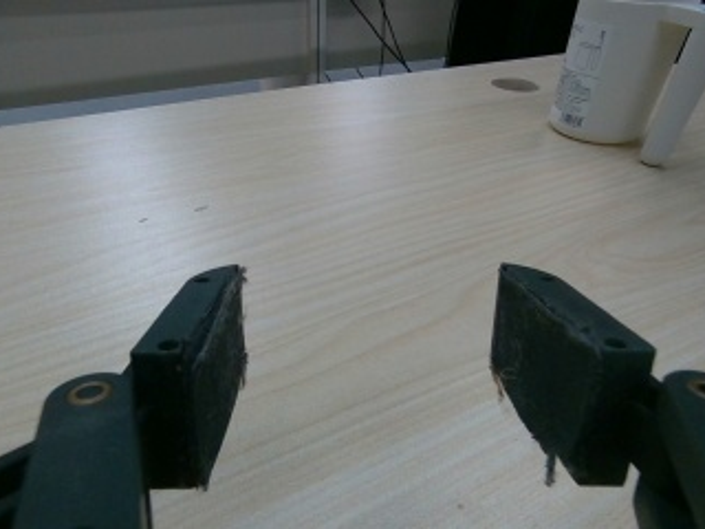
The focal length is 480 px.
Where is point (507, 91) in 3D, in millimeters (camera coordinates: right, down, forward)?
(154, -172, 481)

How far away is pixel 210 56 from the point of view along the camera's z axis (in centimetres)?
139.3

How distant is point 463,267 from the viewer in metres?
0.242

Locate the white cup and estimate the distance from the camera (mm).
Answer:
(615,67), 338 mm

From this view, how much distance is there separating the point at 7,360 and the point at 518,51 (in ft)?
4.550

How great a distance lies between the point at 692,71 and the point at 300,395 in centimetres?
31.3

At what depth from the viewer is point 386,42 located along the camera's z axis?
159.4 centimetres

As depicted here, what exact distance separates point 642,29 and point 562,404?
0.337 meters

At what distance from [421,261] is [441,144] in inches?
6.08

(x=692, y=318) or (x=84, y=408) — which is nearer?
(x=84, y=408)

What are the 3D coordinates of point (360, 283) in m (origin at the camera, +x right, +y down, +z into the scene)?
(0.003, 0.009, 0.228)

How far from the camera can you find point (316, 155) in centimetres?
34.3

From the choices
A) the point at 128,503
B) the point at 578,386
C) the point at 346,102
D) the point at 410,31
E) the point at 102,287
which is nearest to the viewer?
the point at 128,503

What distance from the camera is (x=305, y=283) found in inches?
8.91

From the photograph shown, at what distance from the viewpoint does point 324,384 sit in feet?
0.585

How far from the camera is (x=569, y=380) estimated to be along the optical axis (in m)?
0.077

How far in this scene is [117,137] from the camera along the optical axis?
358mm

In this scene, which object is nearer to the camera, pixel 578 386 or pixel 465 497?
pixel 578 386
